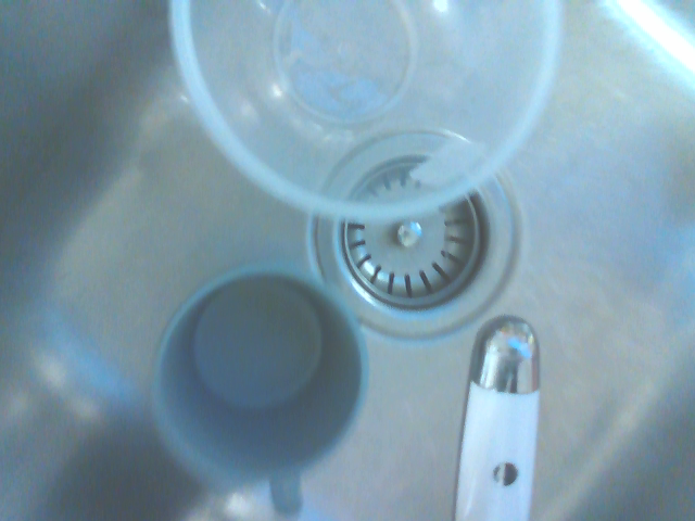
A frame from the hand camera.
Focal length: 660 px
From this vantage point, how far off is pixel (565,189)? 26.9 centimeters
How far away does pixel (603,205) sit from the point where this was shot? 27.1 centimeters
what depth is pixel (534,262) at 27.4 centimeters
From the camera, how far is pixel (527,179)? 26.9 centimeters
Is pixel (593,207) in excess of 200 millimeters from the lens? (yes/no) yes
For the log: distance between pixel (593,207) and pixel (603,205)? 0.4 centimeters
